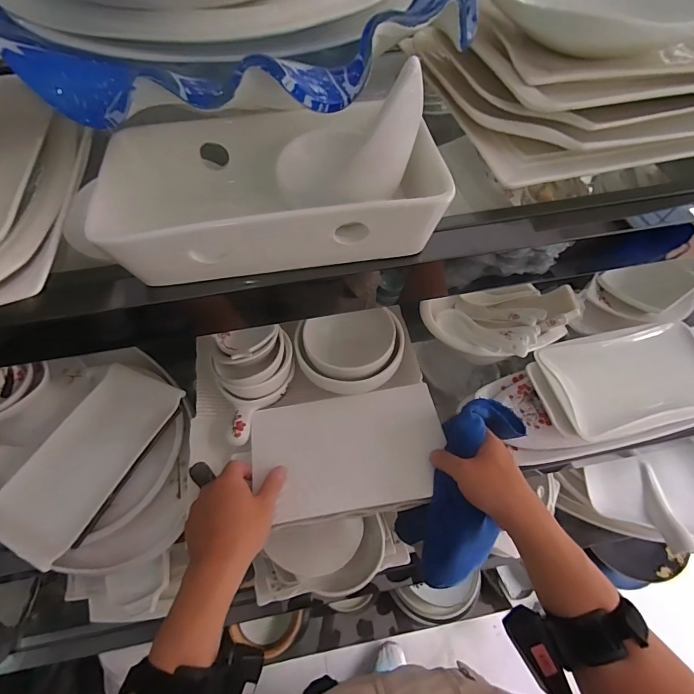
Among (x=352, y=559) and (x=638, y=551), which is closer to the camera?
(x=352, y=559)

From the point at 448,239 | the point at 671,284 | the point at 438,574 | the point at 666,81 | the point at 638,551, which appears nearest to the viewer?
the point at 666,81

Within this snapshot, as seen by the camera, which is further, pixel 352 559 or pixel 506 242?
pixel 506 242

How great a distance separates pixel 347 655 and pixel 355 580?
73.2 centimetres

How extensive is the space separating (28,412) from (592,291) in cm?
92.1

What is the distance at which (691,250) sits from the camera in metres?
1.774

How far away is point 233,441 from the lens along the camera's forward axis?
524 mm

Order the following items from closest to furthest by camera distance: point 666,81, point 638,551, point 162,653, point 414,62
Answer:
point 414,62, point 162,653, point 666,81, point 638,551

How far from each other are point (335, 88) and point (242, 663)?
0.474 meters

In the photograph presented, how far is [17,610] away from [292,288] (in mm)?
769

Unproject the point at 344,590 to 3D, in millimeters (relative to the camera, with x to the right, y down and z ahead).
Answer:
(-4, 436, 725)

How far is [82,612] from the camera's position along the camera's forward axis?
2.700ft

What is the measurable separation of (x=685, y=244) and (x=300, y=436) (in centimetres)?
204.9

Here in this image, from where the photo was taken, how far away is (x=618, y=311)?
682 mm

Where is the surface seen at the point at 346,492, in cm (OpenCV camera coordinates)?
(-0.1, 17.3, 48.0)

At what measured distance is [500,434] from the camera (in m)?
0.497

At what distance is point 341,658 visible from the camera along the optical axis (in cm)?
124.3

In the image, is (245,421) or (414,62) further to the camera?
(245,421)

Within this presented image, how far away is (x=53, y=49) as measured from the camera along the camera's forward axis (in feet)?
0.844

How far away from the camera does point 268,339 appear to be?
0.505 m

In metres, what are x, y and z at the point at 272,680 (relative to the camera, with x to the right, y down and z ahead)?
(-0.221, 0.988, 1.200)

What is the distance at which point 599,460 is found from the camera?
804mm

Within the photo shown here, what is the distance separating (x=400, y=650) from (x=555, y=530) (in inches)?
43.56
